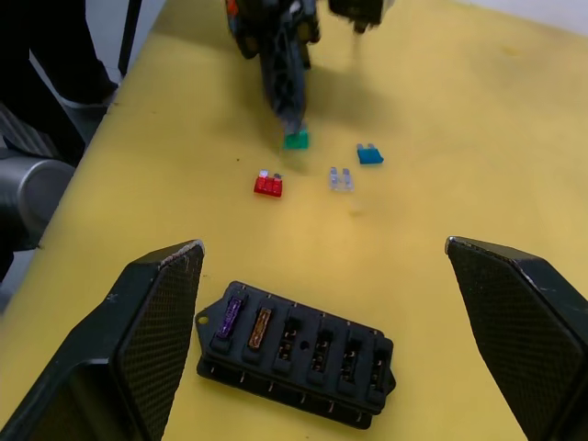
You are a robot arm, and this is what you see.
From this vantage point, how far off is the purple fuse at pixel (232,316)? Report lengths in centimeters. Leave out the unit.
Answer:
16.8
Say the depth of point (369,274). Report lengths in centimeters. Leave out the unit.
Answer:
22.2
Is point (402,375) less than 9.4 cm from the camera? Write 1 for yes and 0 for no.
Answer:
0
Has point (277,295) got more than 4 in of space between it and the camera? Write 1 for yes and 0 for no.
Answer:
1
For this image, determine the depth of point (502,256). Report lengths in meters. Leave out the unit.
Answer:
0.079
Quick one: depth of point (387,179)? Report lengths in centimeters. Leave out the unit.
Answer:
25.9
